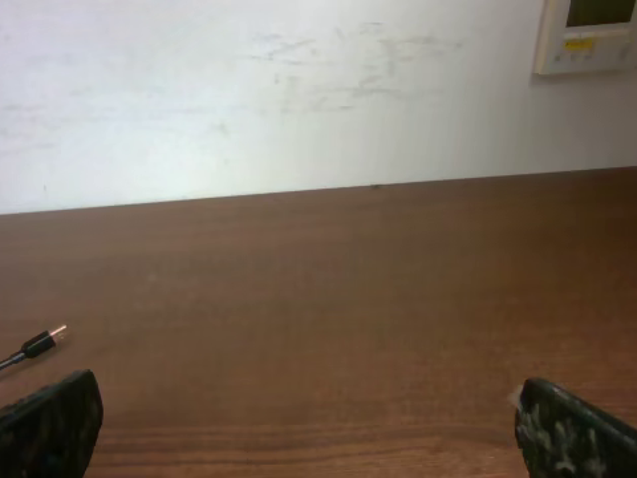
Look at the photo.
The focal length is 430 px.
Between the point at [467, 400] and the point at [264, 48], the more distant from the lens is the point at [264, 48].
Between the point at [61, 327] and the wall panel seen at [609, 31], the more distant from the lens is the wall panel seen at [609, 31].
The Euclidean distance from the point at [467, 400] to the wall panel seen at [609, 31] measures 514 mm.
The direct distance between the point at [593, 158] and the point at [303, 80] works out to 441 mm.
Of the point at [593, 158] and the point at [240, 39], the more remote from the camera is the point at [593, 158].
